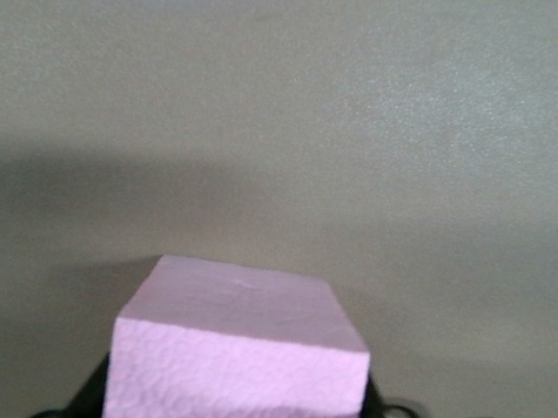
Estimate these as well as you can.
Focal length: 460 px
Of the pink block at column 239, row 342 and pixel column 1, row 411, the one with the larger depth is pixel column 1, row 411.
